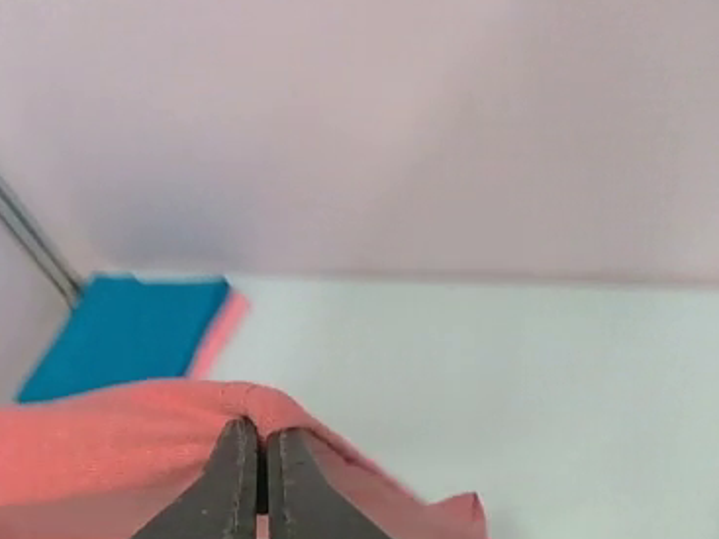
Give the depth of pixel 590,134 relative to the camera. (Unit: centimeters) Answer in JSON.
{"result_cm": 66.3}
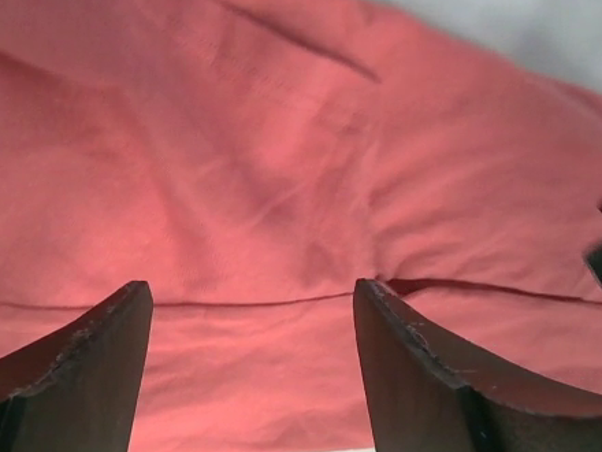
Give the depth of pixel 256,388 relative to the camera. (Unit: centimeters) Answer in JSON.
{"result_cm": 26.8}
